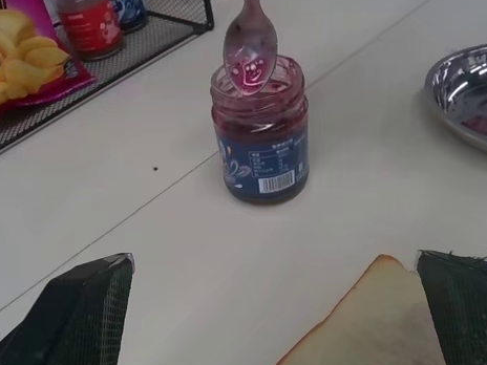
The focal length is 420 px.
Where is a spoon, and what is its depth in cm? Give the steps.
Position in the image: (250, 40)
Edges: (226, 35), (276, 35)
Span in the image = 276 - 226 = 50 px
True span ~ 2.6 cm
Depth = focal length * true span / span in the image = 420 * 2.6 / 50 = 21.8 cm
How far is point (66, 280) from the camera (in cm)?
7.6
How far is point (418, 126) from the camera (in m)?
0.313
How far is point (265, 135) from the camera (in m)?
0.231
